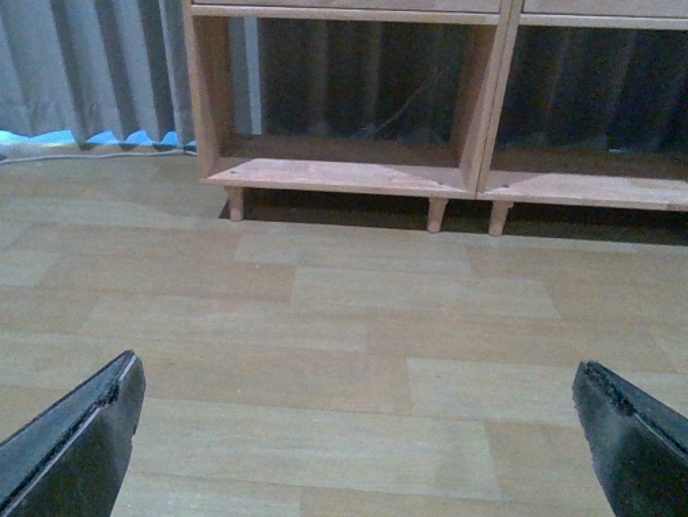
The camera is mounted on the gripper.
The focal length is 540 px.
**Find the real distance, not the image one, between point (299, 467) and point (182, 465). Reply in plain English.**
My estimate is 5.9 in.

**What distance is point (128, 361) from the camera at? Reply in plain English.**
3.6 in, roughly.

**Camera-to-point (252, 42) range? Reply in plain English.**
Approximately 54.6 in.

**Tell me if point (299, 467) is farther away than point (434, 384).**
no

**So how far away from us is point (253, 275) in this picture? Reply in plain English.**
I'd estimate 41.0 in.

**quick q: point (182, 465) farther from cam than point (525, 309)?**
no

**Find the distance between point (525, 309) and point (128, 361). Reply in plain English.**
Roughly 38.8 in.

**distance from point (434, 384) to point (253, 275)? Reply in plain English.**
They're about 16.0 in apart.

